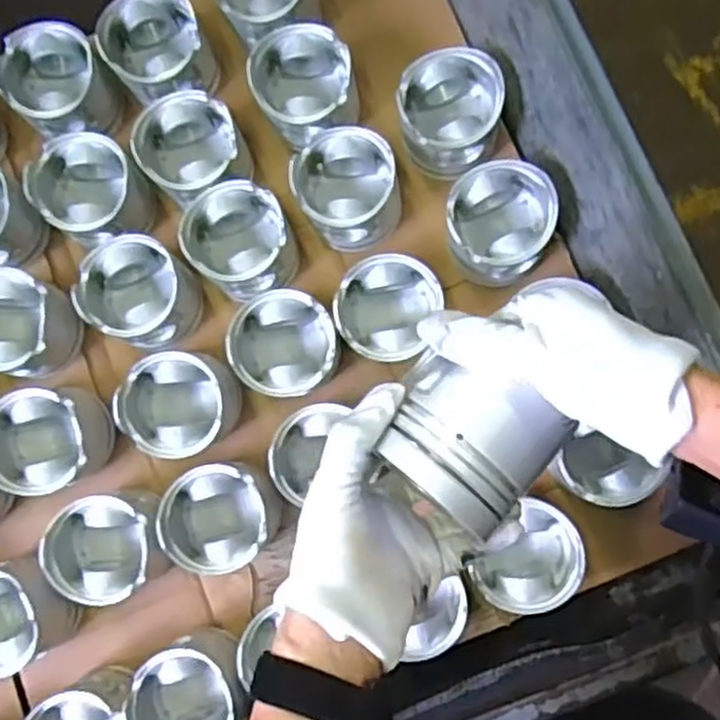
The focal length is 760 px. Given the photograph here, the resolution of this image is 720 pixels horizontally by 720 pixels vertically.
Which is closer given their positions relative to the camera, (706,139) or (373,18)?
(373,18)

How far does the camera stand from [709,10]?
126.0 centimetres

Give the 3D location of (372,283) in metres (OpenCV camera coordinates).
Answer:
(0.011, -0.067, 0.663)

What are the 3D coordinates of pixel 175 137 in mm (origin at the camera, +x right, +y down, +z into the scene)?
(-175, -211, 721)

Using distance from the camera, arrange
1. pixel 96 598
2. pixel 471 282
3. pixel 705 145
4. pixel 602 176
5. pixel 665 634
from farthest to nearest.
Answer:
pixel 705 145, pixel 471 282, pixel 96 598, pixel 602 176, pixel 665 634

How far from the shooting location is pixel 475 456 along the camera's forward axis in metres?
0.387

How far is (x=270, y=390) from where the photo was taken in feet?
2.157

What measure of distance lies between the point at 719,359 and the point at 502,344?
24.0cm

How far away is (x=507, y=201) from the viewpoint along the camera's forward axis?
2.252 ft

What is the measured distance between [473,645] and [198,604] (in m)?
0.260

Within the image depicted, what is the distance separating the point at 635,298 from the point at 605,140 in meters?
0.137

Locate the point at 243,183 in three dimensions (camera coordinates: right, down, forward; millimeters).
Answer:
(-105, -160, 688)

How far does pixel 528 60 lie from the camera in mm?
635

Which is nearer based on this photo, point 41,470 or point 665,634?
point 665,634

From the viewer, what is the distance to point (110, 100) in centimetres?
75.1

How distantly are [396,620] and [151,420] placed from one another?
394 millimetres

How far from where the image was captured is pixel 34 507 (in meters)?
0.727

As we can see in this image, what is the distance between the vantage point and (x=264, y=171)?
0.766m

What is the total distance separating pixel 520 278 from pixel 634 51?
757 mm

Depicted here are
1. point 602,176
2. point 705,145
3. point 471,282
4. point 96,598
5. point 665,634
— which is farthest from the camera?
point 705,145

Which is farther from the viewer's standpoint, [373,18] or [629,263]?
[373,18]

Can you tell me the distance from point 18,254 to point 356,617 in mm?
529

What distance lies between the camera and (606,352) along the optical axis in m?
0.350
